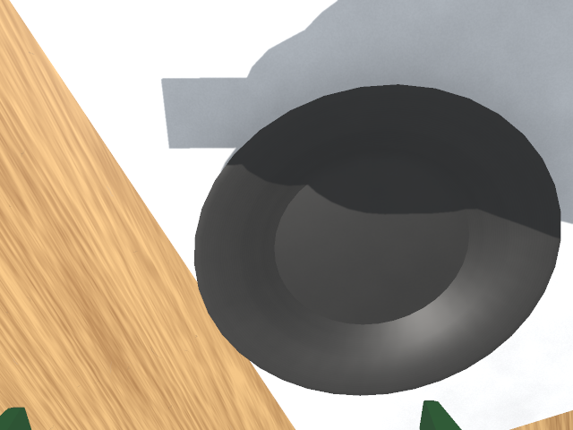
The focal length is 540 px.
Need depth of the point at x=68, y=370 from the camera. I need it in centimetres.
It's roughly 28.9 cm from the lens.
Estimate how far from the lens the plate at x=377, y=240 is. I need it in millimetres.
246 mm or so.
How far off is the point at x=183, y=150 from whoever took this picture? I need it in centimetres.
Roughly 22.7 cm from the viewpoint.
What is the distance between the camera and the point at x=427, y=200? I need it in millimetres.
It's 236 mm away.
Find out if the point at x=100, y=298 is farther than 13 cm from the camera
yes
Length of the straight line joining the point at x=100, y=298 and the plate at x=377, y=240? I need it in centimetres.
It comes to 13.9 cm.
